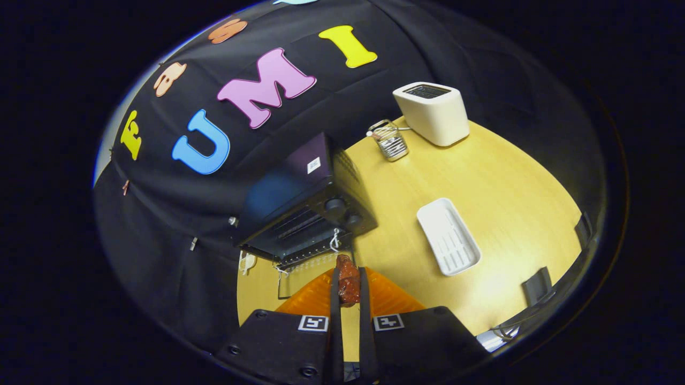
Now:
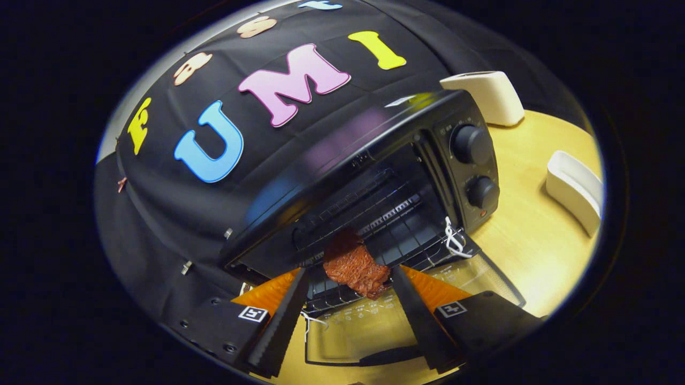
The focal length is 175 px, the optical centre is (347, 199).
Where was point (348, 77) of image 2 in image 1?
[313, 80]
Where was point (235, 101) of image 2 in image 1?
[217, 108]
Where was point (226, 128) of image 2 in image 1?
[213, 132]
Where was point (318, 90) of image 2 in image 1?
[287, 95]
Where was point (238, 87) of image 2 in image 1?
[217, 97]
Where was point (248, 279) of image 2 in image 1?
[246, 250]
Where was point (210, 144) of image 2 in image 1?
[202, 145]
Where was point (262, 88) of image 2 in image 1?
[238, 96]
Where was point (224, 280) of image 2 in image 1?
[225, 249]
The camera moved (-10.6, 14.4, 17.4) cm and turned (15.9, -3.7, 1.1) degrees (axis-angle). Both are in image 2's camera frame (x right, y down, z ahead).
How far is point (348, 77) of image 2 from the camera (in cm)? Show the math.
Match in image 1: (313, 80)
Lens distortion: too large to triangulate
Estimated depth: about 50.8 cm
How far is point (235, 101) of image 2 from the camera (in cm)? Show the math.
Match in image 1: (217, 108)
Lens distortion: too large to triangulate
Estimated depth: about 46.3 cm
